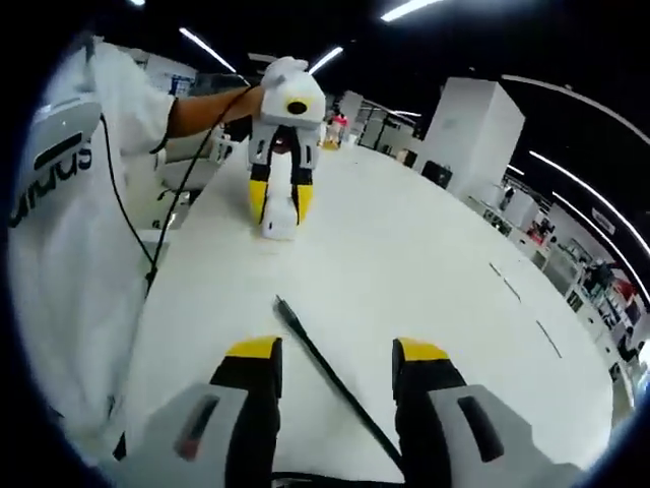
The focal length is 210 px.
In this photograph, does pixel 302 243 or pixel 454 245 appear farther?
pixel 454 245

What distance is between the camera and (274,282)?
18.4cm

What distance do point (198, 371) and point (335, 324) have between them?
0.112 meters

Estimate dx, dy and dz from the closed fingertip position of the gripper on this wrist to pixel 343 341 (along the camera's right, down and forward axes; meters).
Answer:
(-0.006, 0.017, 0.029)

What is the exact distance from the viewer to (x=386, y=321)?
0.187m

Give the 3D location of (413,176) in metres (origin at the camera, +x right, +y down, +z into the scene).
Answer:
(0.473, -0.439, 1.204)

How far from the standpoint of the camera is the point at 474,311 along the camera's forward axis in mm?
243

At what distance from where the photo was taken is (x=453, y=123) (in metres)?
2.537

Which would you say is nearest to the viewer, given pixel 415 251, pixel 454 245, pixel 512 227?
pixel 415 251

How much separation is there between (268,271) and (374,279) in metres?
0.114

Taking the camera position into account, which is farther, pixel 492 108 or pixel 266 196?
pixel 492 108

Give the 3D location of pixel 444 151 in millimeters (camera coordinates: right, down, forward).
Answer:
(1653, -1476, 2760)

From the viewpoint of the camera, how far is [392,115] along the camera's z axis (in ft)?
17.061

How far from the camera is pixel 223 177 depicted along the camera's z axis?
1.105ft

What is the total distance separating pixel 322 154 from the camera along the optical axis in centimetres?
80.8

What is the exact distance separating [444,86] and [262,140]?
420.0 centimetres

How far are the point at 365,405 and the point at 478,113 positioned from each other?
3444mm

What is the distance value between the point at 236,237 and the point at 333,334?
0.145 m

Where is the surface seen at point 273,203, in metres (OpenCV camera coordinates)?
(-0.071, -0.050, 0.231)

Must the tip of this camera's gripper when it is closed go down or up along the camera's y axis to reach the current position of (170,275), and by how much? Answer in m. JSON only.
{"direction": "up", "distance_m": 0.032}

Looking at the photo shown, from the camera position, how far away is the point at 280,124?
0.229 metres

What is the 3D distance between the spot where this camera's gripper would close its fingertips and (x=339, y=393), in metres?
0.043

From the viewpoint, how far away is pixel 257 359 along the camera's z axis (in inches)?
3.21

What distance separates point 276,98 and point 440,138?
352.4 cm

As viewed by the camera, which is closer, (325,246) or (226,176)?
(325,246)

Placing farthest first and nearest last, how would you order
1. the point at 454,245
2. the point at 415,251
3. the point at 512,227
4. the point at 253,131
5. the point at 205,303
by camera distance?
1. the point at 512,227
2. the point at 454,245
3. the point at 415,251
4. the point at 253,131
5. the point at 205,303

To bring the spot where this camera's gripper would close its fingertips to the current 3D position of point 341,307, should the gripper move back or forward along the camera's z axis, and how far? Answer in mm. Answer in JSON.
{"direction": "forward", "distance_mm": 58}
